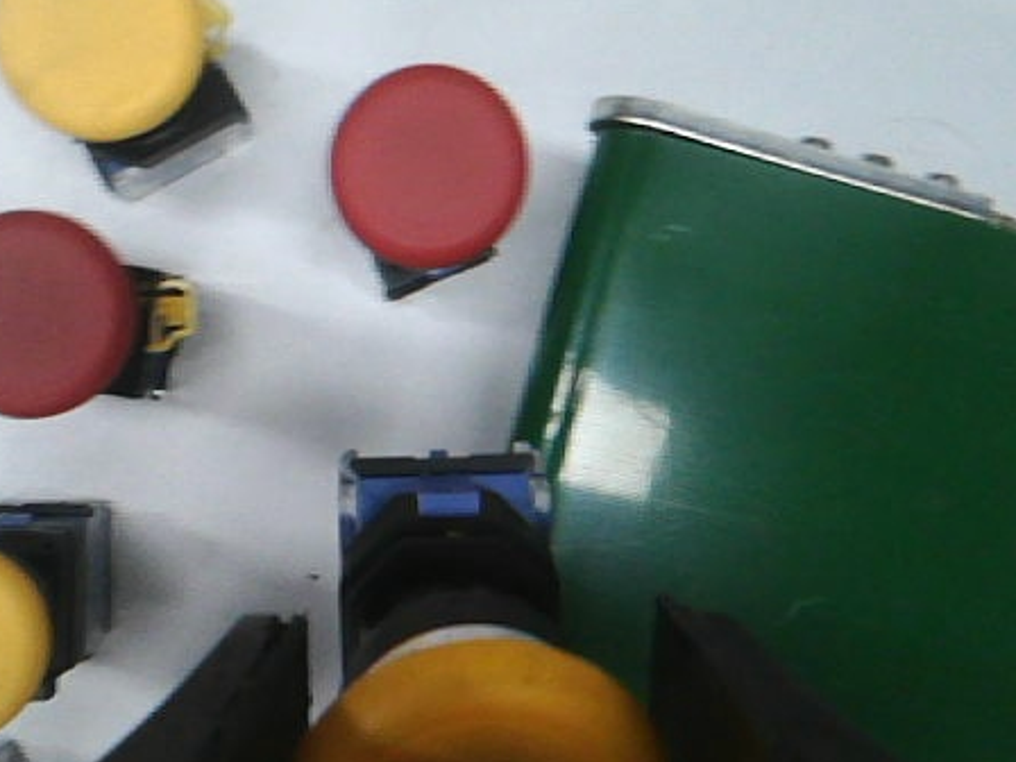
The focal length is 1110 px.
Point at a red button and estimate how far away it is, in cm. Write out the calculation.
Location: (432, 157)
Endpoints: (429, 66), (429, 268)
Apparent size = 268 - 66 = 202 px
Actual size ~ 3.7 cm
Distance = focal length * actual size / apparent size = 1110 * 3.7 / 202 = 20.3 cm
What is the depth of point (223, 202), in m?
0.280
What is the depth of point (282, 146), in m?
0.280
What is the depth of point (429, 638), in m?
0.109
